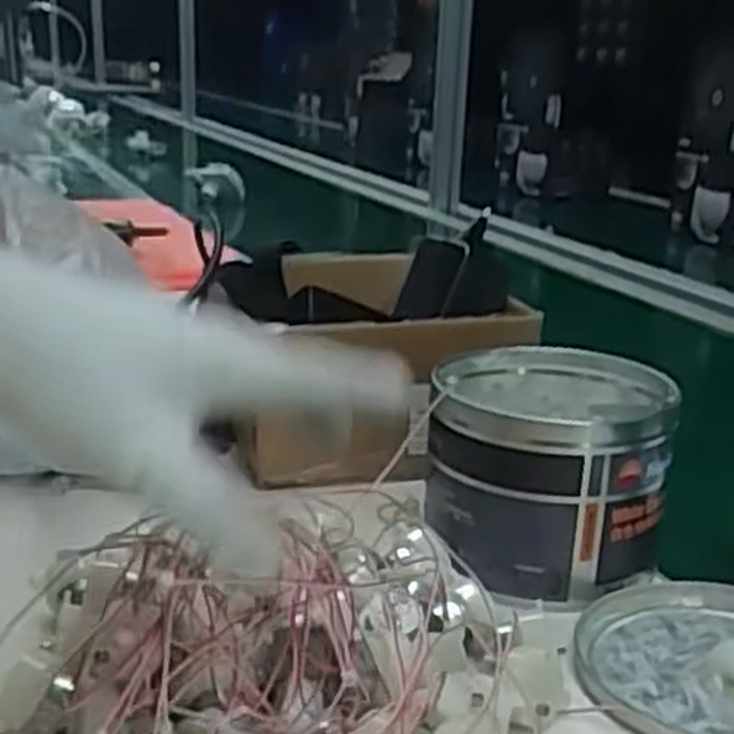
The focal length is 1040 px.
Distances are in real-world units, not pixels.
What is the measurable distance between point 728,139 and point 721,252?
0.16 m

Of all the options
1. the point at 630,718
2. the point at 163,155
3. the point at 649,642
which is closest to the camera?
the point at 630,718

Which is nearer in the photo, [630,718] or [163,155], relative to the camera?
[630,718]

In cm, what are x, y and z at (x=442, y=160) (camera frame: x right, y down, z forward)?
(15.7, -42.9, 221.7)

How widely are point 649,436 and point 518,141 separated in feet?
5.26

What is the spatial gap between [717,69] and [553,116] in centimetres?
38.7

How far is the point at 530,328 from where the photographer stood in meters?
0.66

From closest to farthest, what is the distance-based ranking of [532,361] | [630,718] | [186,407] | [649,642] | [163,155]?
[186,407] < [630,718] < [649,642] < [532,361] < [163,155]

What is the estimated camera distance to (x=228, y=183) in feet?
6.10

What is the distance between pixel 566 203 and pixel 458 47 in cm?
48.9

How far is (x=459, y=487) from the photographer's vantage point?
1.716ft

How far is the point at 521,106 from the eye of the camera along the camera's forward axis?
6.696ft

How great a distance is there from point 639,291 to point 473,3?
1096 mm

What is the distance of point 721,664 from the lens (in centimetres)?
46.6

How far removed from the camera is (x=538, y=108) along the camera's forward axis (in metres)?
2.02

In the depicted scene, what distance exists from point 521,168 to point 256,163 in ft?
2.93

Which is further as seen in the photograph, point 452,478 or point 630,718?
point 452,478

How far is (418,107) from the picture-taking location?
2.42 meters

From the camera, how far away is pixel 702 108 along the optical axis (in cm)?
158.3

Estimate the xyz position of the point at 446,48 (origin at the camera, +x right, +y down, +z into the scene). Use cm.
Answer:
(16.4, -65.2, 220.9)

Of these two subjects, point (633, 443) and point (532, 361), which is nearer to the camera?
point (633, 443)

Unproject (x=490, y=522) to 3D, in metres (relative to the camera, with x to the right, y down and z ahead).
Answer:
(0.062, 0.079, 0.521)

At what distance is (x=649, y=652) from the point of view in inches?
18.99
